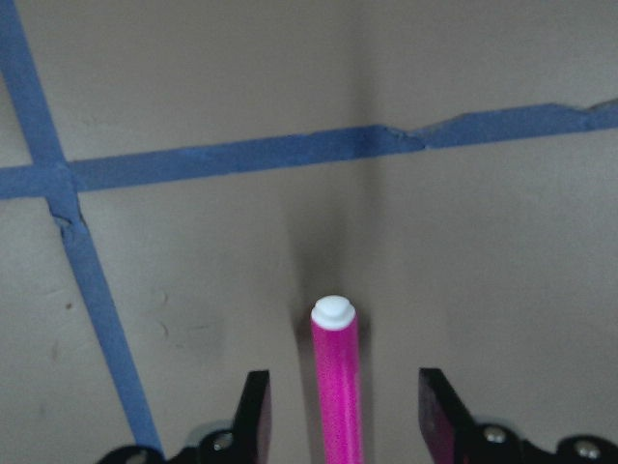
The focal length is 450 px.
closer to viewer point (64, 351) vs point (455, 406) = point (455, 406)
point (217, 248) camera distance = 6 in
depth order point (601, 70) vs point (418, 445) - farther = point (418, 445)
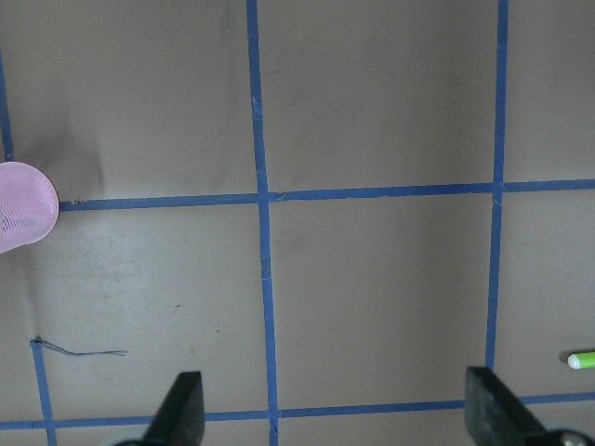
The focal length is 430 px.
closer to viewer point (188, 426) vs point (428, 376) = point (188, 426)
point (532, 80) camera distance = 17 in
